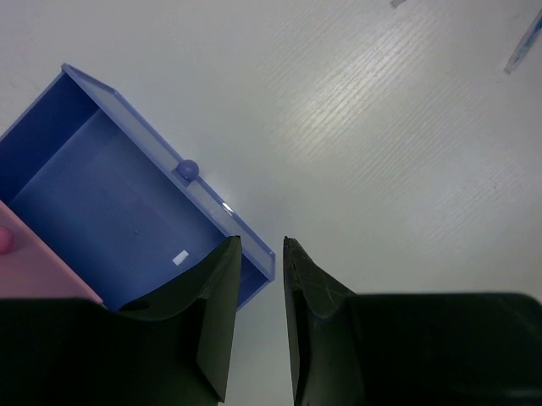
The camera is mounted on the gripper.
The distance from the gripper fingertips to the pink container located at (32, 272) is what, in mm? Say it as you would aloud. one hundred ninety-three millimetres
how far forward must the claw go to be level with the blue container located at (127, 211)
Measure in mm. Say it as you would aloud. one hundred twenty-three millimetres
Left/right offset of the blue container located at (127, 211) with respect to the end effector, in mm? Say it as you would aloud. left one hundred thirty-seven millimetres
